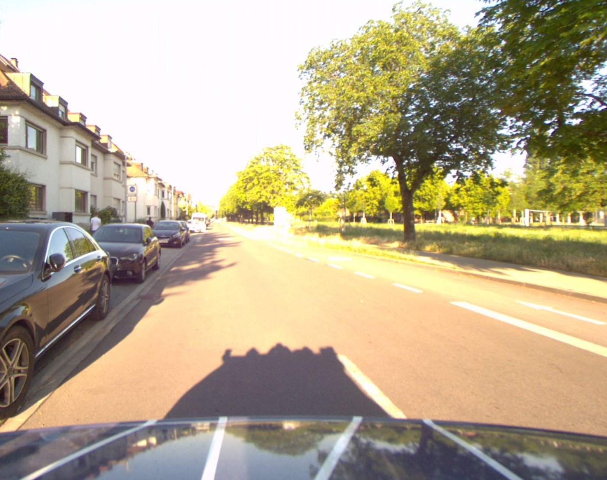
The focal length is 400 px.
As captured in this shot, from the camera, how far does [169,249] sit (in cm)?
1945

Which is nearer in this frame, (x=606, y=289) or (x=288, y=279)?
(x=606, y=289)

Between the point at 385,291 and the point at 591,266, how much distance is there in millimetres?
5414

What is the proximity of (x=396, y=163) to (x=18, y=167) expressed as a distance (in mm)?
17767

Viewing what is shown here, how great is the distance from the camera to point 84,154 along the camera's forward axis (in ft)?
77.9

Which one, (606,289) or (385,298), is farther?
(606,289)

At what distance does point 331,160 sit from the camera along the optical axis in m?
18.8

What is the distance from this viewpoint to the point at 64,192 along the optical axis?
20.8 m

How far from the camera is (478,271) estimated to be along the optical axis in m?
11.6

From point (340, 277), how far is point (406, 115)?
9323 millimetres

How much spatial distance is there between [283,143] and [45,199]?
135ft

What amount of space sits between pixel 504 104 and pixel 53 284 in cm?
1294

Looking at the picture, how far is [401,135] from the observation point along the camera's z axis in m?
16.3

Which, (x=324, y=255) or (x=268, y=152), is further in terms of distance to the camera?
(x=268, y=152)

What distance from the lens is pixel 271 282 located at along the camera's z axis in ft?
33.2

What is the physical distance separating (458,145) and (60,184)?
20.4m

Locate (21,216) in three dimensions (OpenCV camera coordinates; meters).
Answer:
(-8.38, -0.66, 10.36)

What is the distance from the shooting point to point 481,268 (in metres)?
12.1

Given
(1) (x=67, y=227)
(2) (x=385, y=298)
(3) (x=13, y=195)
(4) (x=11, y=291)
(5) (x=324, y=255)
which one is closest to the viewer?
(4) (x=11, y=291)

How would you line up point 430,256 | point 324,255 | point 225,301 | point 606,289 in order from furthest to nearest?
1. point 324,255
2. point 430,256
3. point 606,289
4. point 225,301

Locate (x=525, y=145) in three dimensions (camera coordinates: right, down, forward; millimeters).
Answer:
(4861, -2185, 10205)

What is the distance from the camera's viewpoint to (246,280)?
10.5 m

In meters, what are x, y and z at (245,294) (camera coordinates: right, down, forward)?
(-1.35, 1.19, 8.67)
